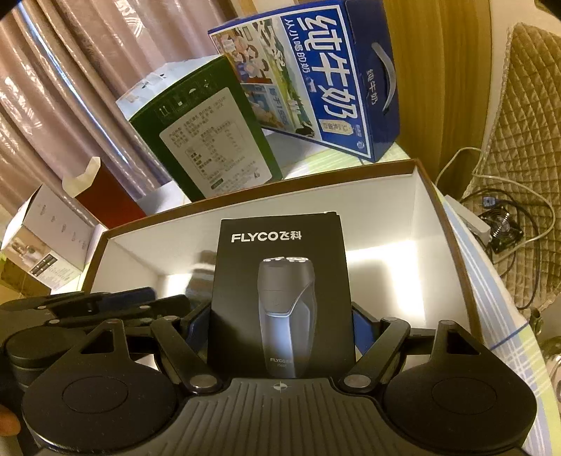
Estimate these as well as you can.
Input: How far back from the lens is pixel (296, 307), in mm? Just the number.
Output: 122
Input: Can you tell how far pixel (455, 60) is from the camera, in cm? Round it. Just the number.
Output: 38
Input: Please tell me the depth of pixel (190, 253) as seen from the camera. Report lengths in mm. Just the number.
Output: 290
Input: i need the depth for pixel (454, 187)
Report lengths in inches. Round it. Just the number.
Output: 27
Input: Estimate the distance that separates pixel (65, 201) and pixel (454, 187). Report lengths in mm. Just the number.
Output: 1058
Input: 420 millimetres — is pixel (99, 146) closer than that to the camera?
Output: No
